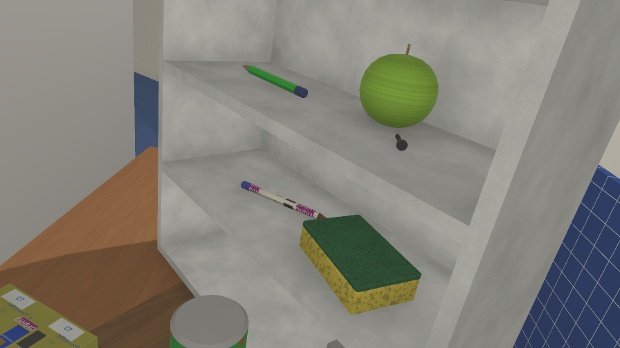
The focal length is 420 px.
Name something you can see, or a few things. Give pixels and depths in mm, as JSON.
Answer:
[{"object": "pencil", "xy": [282, 200], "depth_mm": 533}, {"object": "sponge", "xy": [358, 263], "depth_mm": 392}]

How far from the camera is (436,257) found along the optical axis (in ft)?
1.555

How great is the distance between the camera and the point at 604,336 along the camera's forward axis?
30.07 inches

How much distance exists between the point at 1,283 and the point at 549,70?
0.660 m

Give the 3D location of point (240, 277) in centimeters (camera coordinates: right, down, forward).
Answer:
(-10.2, 15.2, 61.8)

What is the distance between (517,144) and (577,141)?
8.7 cm

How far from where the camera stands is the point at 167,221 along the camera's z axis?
646 mm

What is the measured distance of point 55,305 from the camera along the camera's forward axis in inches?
21.11

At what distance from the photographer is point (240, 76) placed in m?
0.527

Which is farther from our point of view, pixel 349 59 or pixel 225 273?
pixel 225 273

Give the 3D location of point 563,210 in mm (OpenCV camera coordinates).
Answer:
(197, 28, 328)

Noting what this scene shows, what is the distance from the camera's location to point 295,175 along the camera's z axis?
0.630 m

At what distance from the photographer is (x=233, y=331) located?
396mm

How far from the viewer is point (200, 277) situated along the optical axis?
1.985 ft

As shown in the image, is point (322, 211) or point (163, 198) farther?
point (163, 198)

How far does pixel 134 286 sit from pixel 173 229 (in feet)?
0.340

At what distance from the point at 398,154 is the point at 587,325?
721mm

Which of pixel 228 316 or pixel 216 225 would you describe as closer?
pixel 228 316
